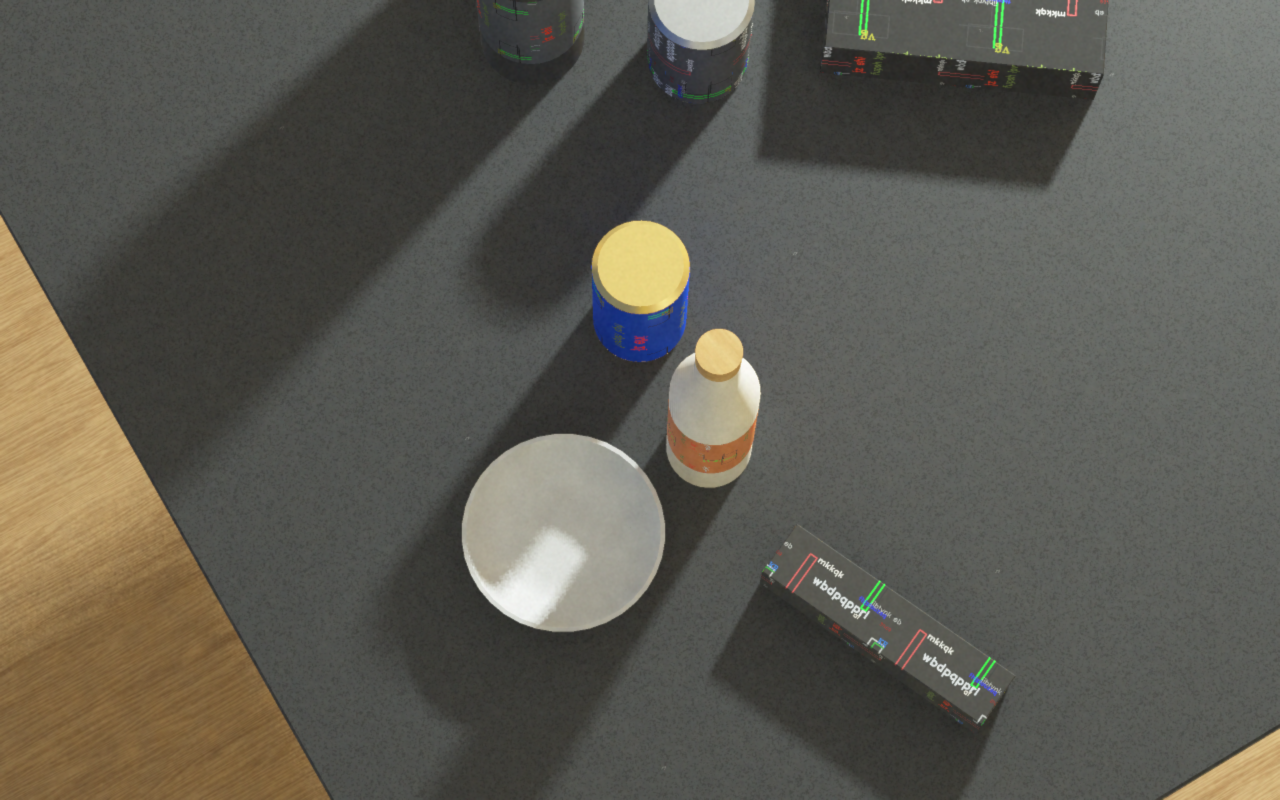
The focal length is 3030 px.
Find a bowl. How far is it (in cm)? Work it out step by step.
Pixel: (563, 532)
Edge pixels: (462, 533), (664, 533)
Apparent size = 664 - 462 = 202 px
True size ≈ 13.9 cm
Distance = focal length * true size / apparent size = 3030 * 13.9 / 202 = 208.5 cm
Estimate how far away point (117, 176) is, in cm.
218.4
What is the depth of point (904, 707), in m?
2.082
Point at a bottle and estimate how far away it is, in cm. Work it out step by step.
Pixel: (712, 412)
Edge pixels: (668, 404), (757, 411)
Apparent size = sqrt((757 - 668)^2 + (411 - 404)^2) = 89 px
True size ≈ 5.8 cm
Distance = focal length * true size / apparent size = 3030 * 5.8 / 89 = 197.5 cm
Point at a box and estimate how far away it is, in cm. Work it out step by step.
Pixel: (886, 628)
Edge pixels: (776, 552), (995, 704)
Apparent size = sqrt((995 - 776)^2 + (704 - 552)^2) = 267 px
True size ≈ 18.0 cm
Distance = focal length * true size / apparent size = 3030 * 18.0 / 267 = 204.3 cm
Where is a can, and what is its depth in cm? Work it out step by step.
Pixel: (640, 290)
Edge pixels: (592, 291), (687, 291)
Apparent size = 687 - 592 = 95 px
True size ≈ 6.4 cm
Distance = focal length * true size / apparent size = 3030 * 6.4 / 95 = 204.1 cm
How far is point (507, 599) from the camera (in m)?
2.082
